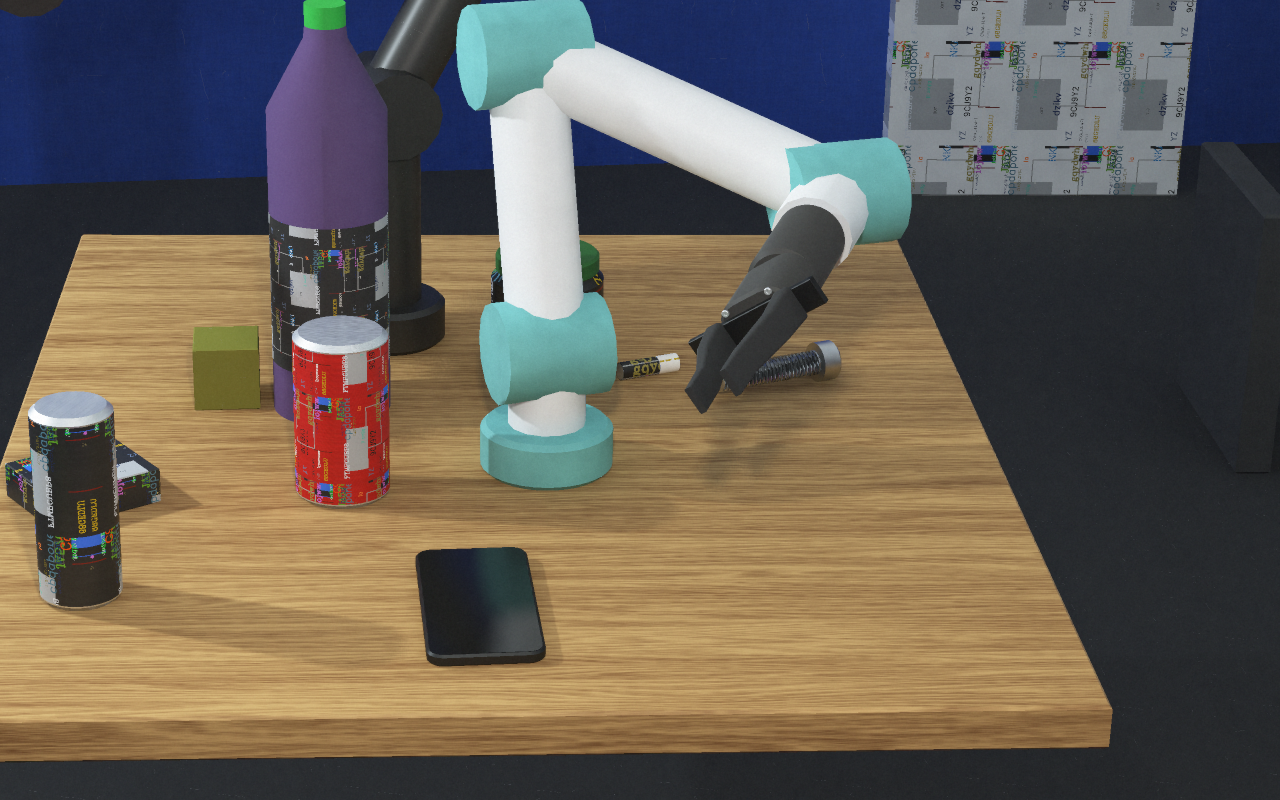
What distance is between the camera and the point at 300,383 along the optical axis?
75.55 inches

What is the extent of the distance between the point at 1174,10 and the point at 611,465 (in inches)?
110.43

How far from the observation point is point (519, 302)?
1962 mm

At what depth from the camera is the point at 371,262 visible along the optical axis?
2.047m

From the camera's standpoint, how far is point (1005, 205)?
4.644m

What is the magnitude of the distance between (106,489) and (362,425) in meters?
0.215

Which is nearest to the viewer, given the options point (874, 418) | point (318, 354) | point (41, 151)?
point (318, 354)

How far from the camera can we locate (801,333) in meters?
2.282

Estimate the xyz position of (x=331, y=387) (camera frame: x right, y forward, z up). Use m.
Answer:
(-0.210, 1.907, 0.009)

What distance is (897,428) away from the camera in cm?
210.3

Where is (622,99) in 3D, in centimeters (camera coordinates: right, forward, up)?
(-1.2, 192.8, 20.7)

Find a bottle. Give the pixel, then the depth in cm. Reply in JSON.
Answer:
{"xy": [325, 191], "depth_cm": 201.0}

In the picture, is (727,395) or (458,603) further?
(727,395)

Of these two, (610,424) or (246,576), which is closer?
(246,576)

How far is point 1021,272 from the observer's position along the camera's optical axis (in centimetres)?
434.2

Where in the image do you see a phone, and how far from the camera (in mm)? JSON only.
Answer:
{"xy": [479, 607], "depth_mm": 1794}

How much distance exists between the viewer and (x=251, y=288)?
2348 mm

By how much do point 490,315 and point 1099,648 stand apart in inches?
55.14

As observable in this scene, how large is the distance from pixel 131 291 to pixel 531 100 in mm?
542
